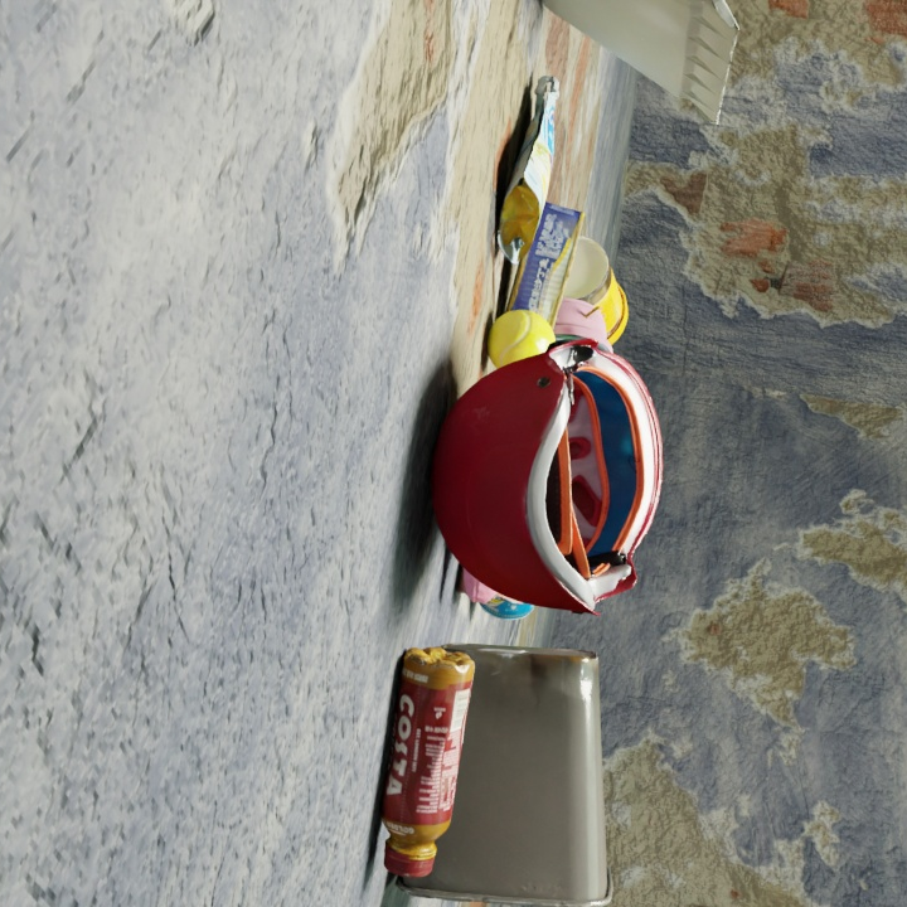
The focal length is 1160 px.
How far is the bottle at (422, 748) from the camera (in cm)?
92.0
